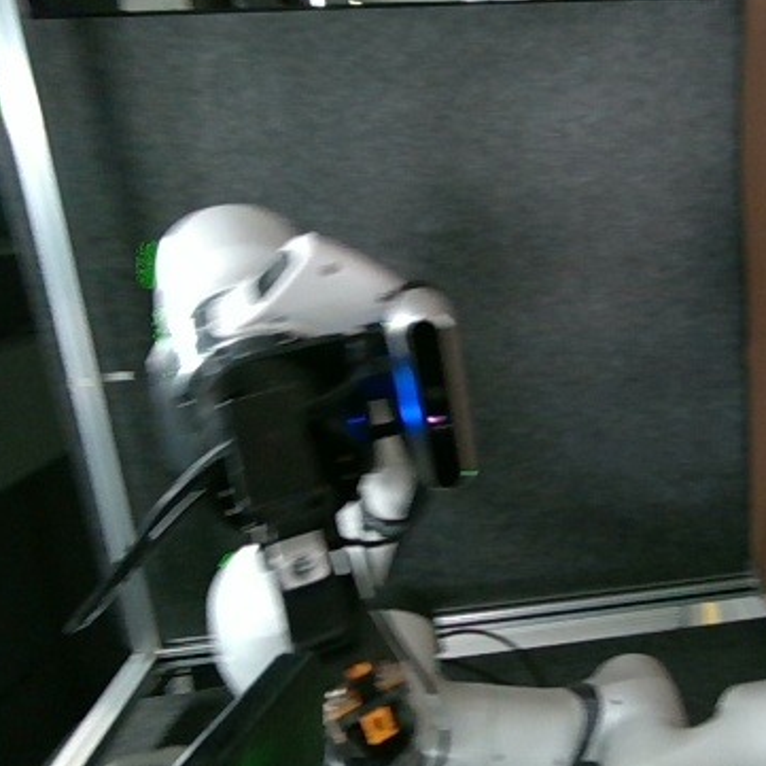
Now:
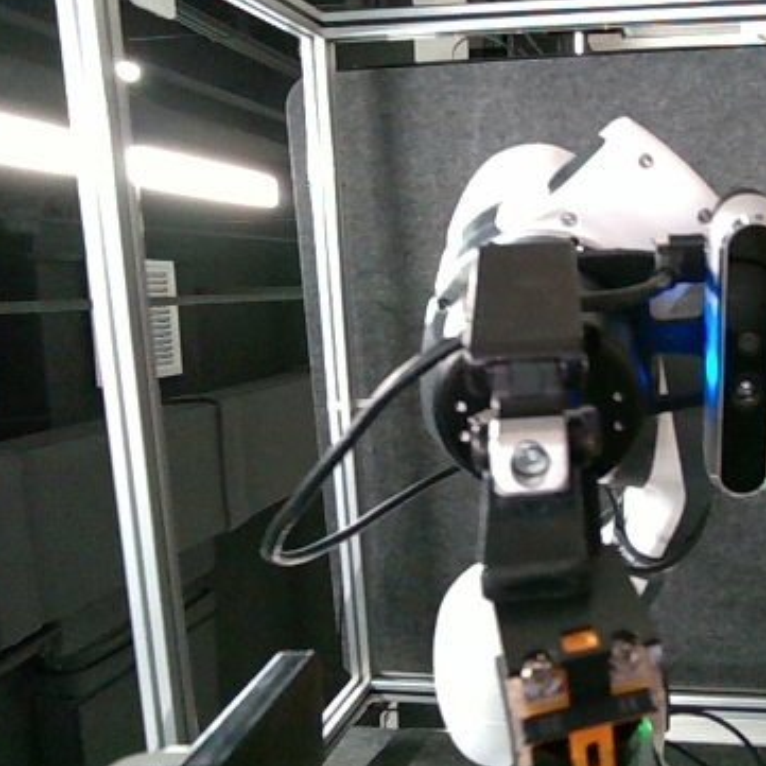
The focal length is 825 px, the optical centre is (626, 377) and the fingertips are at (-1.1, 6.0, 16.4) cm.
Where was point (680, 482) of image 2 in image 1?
[409, 466]
